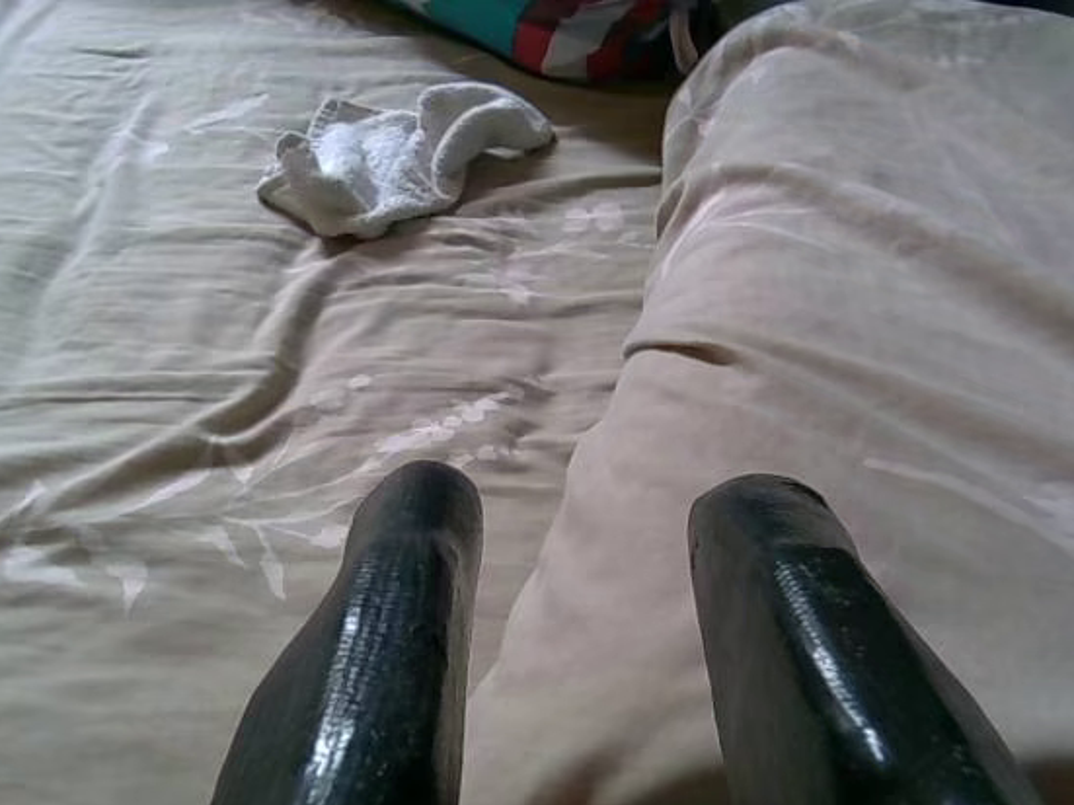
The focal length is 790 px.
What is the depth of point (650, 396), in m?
0.280
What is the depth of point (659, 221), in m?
0.476
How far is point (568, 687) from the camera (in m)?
0.187
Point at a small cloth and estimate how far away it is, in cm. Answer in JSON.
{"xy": [365, 170], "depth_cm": 54.4}
